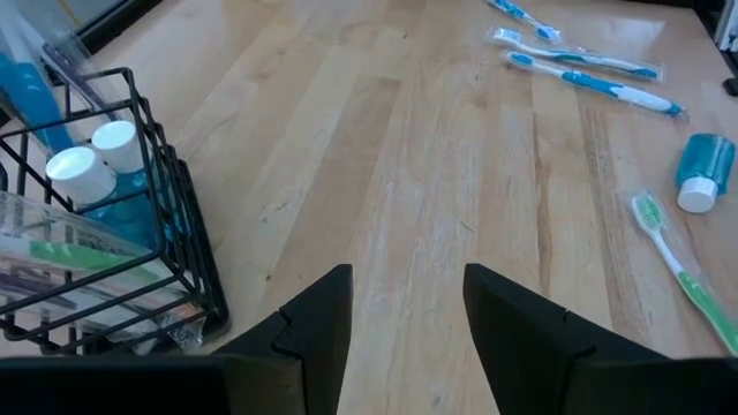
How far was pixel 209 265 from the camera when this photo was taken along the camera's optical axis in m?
0.25

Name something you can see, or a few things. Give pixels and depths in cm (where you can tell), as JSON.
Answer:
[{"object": "green toothbrush", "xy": [679, 270], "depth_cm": 27.0}, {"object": "black wire caddy", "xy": [110, 231]}]

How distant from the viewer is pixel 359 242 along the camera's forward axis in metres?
0.28

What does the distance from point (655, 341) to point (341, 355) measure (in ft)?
0.82

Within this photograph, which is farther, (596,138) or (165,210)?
(596,138)

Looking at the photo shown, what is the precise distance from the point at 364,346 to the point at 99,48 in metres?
0.45

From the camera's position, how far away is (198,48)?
0.43 m

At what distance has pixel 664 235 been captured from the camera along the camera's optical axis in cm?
29.1

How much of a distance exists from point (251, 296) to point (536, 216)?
226mm

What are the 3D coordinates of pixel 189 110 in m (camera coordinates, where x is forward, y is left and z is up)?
(0.366, 0.179, 0.100)

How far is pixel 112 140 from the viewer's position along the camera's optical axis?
19.4cm

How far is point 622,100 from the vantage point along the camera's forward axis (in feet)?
1.29

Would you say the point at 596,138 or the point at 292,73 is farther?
the point at 292,73

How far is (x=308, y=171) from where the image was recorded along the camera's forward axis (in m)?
0.32

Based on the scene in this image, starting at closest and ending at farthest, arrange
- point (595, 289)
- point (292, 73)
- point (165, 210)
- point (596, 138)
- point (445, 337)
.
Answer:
point (165, 210) → point (445, 337) → point (595, 289) → point (596, 138) → point (292, 73)

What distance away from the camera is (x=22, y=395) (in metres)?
0.04

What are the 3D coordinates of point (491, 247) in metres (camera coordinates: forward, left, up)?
(0.281, -0.090, -0.027)

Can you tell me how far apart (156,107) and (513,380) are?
0.40 m
